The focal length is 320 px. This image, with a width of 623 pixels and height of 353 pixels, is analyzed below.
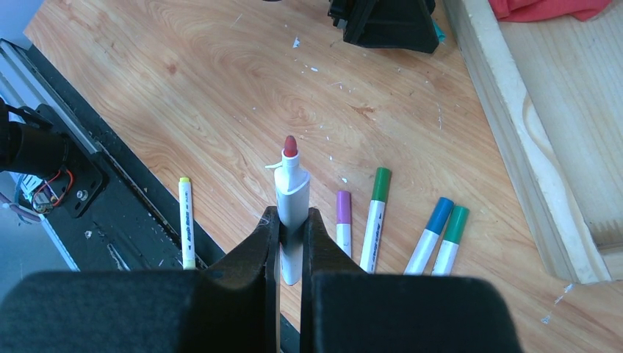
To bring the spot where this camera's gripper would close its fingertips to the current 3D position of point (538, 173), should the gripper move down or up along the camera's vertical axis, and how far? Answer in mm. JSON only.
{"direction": "up", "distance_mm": 21}

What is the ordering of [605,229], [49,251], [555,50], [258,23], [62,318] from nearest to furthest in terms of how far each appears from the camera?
[62,318]
[605,229]
[555,50]
[258,23]
[49,251]

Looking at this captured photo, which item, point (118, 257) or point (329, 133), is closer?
point (329, 133)

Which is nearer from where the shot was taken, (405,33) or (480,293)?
(480,293)

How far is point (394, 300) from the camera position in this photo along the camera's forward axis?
0.032 meters

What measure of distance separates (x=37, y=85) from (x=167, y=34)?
0.261 metres

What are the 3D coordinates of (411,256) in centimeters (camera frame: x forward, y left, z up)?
(27.0, -8.8, -7.0)

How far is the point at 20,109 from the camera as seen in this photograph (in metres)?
0.444

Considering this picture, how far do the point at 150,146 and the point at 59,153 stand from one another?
138mm

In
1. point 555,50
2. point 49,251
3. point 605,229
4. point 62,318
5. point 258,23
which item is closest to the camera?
point 62,318

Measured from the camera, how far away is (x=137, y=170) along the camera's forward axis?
40.2cm

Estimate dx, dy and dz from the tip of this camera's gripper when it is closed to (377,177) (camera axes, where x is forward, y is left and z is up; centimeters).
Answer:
(13.6, -6.8, 1.7)

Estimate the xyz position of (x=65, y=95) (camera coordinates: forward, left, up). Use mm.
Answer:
(486, 377, 122)

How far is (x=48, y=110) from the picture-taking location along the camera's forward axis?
1.548 feet

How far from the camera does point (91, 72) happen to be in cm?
46.2

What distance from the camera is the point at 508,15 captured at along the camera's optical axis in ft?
0.853

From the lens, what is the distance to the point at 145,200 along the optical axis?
1.281 feet

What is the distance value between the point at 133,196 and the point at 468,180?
0.373 m

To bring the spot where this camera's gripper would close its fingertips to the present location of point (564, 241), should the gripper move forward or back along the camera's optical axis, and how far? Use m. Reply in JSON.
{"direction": "forward", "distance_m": 0.045}

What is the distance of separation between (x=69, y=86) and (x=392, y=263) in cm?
53.4

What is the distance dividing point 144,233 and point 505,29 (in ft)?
1.401

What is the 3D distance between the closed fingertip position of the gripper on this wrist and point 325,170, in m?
0.166

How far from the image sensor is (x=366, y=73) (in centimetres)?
31.6

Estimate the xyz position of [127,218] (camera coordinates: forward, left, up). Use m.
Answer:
(0.385, 0.222, -0.054)

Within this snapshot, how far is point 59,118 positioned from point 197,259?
1.069 ft

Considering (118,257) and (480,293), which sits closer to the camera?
(480,293)

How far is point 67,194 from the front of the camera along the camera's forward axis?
16.36 inches
